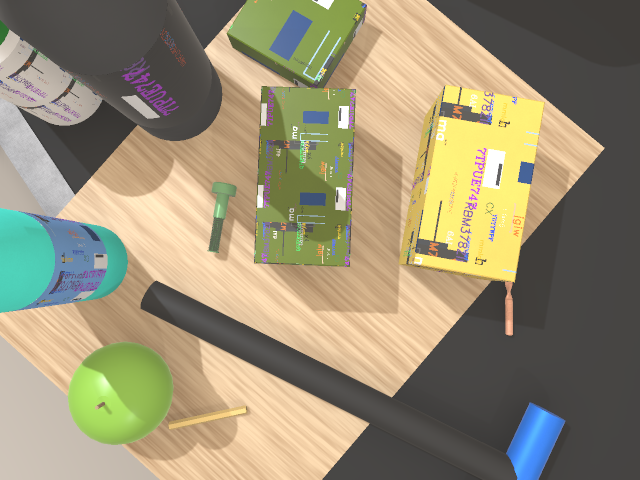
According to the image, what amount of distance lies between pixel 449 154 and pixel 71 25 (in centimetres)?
22.9

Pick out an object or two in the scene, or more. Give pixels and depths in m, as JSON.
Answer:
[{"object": "bolt", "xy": [220, 211], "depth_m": 0.417}]

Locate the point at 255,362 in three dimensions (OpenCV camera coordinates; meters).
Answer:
(-0.048, 0.092, 0.402)

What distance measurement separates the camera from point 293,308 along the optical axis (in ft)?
1.401

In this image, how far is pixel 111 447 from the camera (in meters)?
0.941

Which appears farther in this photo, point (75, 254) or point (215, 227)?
point (215, 227)

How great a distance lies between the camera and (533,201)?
428mm

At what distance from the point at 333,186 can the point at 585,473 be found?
0.299 meters

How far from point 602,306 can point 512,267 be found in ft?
0.423

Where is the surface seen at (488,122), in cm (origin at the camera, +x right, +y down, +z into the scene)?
(11.0, -7.7, 35.2)

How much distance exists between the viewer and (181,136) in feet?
1.389

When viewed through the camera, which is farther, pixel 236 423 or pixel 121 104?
pixel 236 423

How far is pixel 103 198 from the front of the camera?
1.422 feet

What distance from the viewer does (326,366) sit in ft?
1.340

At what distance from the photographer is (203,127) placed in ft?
1.402

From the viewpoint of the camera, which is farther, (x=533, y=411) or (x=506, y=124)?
(x=533, y=411)

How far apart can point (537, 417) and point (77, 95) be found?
0.415 meters

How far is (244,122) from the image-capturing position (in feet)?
1.427
